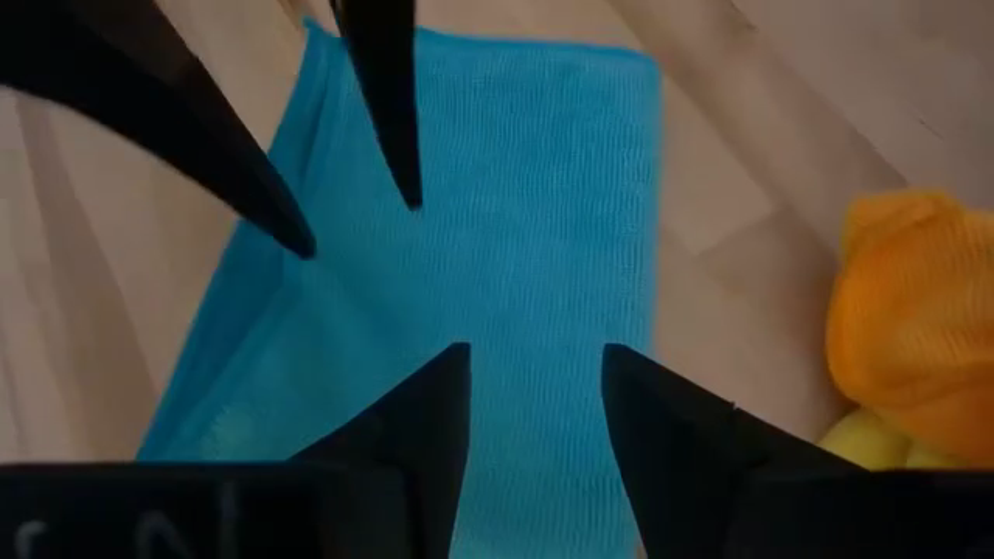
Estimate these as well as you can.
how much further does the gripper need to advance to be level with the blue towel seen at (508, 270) About 8.6 cm.
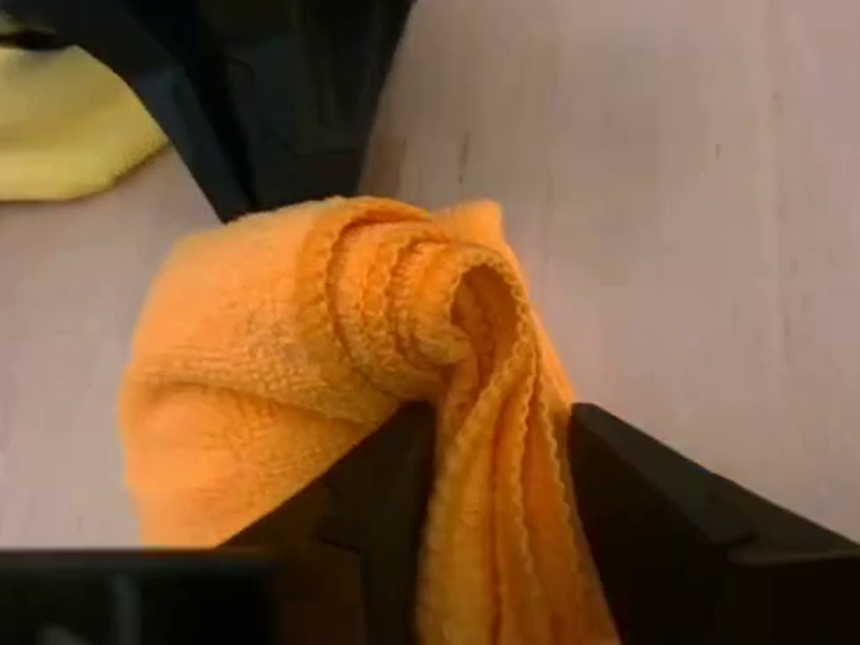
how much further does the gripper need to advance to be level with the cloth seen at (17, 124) About 7.0 cm.
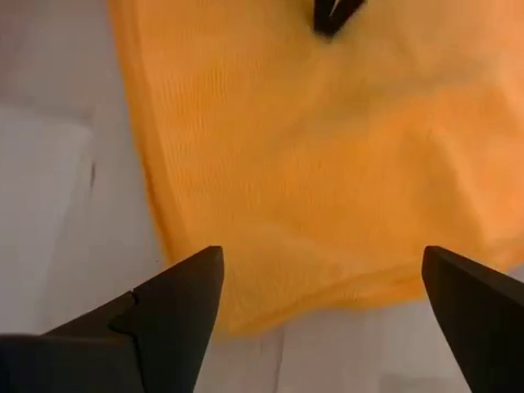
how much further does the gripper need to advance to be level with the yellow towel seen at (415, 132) About 9.3 cm.
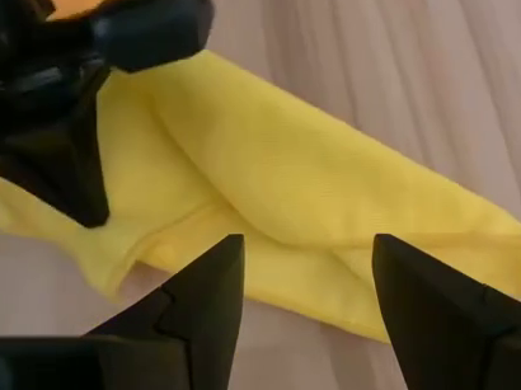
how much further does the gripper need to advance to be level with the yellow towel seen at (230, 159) About 11.0 cm.
